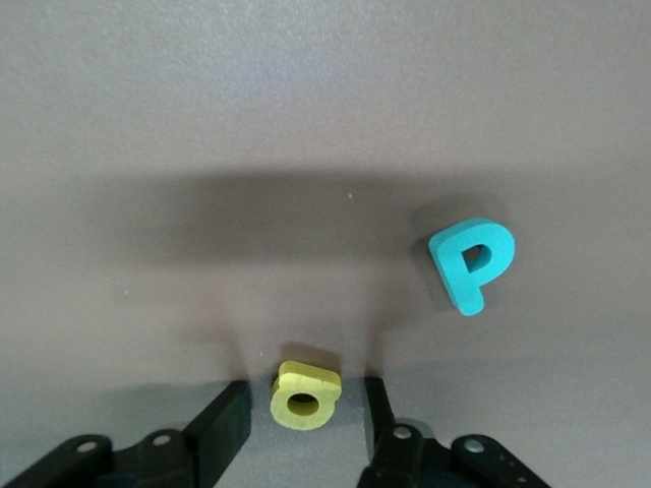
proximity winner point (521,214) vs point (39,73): Point (39,73)
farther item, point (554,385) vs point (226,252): Point (554,385)
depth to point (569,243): 13.9 cm
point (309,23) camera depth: 11.0 cm
